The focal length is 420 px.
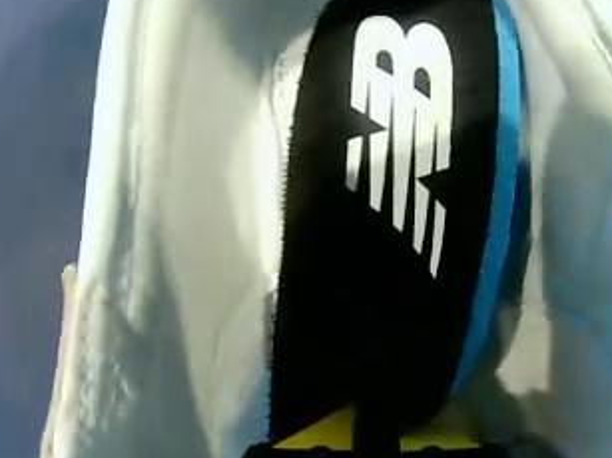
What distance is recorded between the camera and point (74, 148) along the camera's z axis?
16.5cm

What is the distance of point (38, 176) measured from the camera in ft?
0.559

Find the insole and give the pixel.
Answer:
(401, 182)

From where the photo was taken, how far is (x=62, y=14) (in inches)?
6.99

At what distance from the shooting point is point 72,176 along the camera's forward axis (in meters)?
0.164
